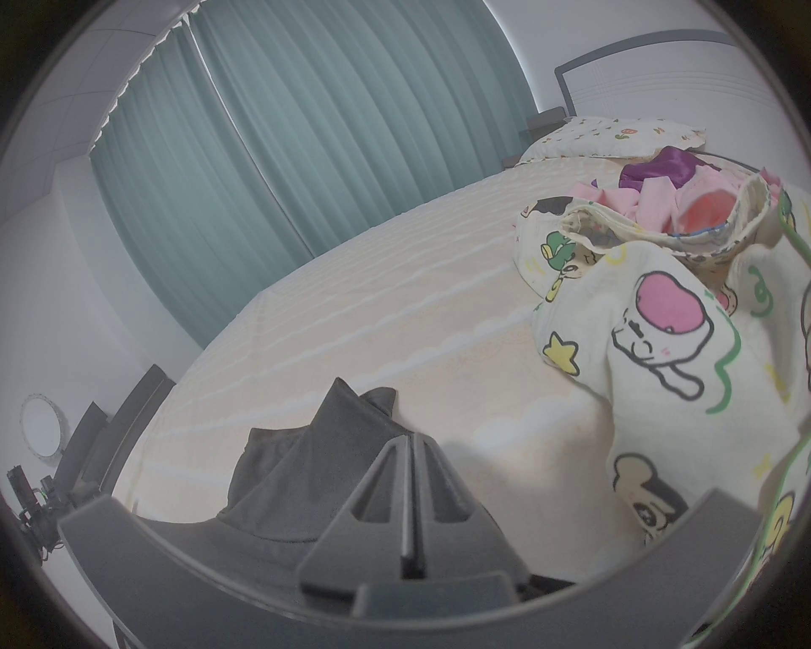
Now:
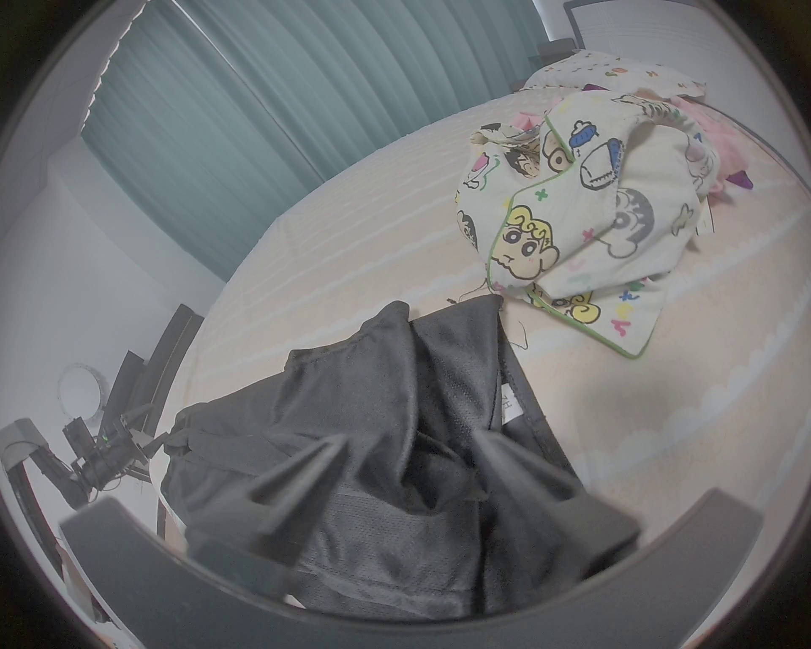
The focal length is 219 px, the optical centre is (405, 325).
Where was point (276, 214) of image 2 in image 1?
[262, 285]
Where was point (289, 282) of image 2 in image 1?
[237, 418]
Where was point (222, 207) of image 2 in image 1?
[207, 270]
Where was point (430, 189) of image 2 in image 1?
[458, 296]
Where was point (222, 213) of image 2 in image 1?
[206, 276]
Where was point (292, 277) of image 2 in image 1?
[242, 413]
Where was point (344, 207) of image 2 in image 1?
[325, 302]
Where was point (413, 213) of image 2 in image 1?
[438, 347]
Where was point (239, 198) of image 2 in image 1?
[225, 263]
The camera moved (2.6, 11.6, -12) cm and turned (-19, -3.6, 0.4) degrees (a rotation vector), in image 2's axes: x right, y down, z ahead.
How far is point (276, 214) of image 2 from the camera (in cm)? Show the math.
In image 1: (262, 285)
Lens distortion: too large to triangulate
Depth ≈ 143.3 cm
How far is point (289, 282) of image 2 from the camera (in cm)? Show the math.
In image 1: (237, 418)
Lens distortion: too large to triangulate
Depth ≈ 37.1 cm
